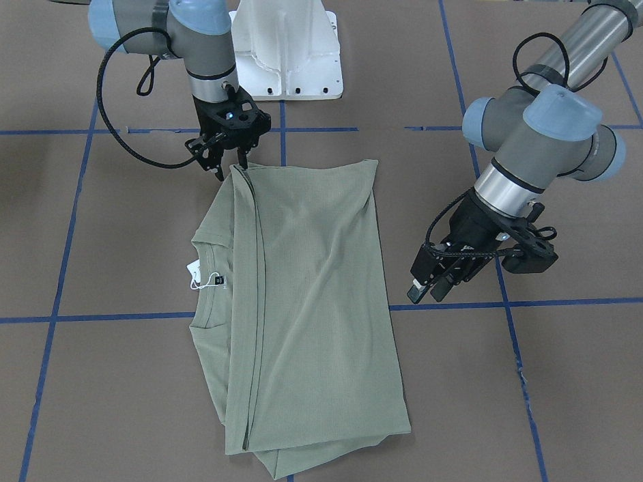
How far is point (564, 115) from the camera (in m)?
0.520
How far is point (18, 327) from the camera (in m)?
0.805
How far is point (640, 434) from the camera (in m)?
0.774
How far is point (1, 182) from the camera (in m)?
0.917
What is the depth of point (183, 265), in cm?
86.2
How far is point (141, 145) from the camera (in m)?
0.969
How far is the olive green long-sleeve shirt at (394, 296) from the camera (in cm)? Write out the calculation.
Real size ≈ 50.8 cm
Edges: (377, 160), (410, 431)
Size in pixels = √((410 - 377)² + (431 - 160)²) = 273 px
Focal length ≈ 470 px
Depth = focal length × real size / size in pixels = 470 × 50.8 / 273 = 87.5 cm
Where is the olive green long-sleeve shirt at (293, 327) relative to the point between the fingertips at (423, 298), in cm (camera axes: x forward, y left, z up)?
9.6, 20.2, -6.0
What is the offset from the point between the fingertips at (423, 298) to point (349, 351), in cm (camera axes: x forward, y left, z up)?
8.6, 10.7, -9.9
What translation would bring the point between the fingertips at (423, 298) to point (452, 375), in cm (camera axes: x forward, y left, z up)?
9.2, -7.1, -14.1
